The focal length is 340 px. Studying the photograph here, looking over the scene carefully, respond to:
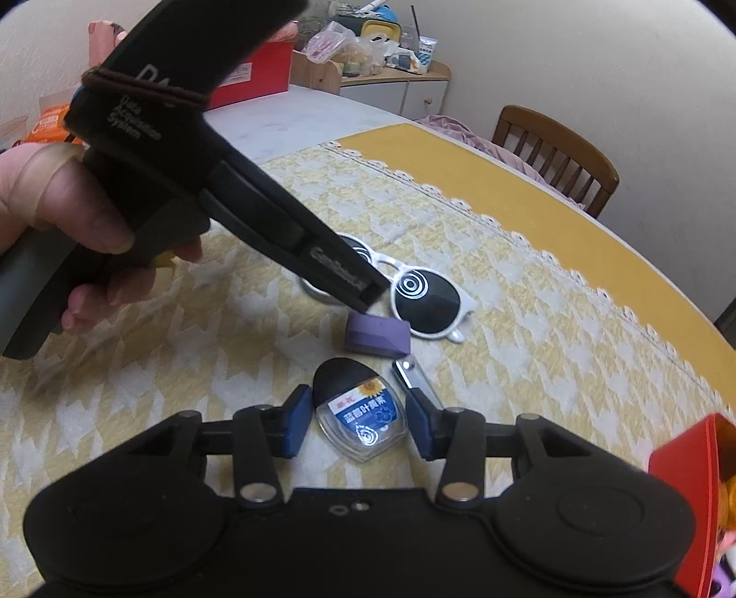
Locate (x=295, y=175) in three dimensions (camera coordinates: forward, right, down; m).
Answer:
(0.320, -0.065, -0.140)

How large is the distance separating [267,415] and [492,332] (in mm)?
172

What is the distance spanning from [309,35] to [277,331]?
0.66 m

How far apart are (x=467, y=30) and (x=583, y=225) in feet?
2.97

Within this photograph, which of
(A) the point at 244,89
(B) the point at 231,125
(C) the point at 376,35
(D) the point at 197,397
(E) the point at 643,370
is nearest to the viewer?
(D) the point at 197,397

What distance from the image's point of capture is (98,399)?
5.66 inches

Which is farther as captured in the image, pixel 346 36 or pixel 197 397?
pixel 346 36

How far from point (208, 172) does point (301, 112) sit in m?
0.47

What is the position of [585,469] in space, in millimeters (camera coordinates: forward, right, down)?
(56, 48, 33)

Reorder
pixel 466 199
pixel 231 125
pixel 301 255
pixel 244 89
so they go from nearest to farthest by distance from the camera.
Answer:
pixel 301 255
pixel 466 199
pixel 231 125
pixel 244 89

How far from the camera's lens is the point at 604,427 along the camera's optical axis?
184mm

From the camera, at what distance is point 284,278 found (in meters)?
0.23

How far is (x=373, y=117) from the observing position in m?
0.49

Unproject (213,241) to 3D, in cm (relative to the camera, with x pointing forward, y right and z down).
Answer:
(23.9, -11.1, -5.5)

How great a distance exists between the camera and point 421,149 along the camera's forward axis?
1.366 ft

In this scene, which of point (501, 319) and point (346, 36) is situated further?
point (346, 36)

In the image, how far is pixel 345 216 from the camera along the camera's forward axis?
282 mm

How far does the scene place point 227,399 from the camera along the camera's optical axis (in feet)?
0.54

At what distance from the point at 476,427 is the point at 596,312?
257 mm

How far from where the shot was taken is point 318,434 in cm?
14.8

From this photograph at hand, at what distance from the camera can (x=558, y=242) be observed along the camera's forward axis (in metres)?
0.32

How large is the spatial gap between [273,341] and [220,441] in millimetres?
108

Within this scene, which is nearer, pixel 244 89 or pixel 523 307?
pixel 523 307
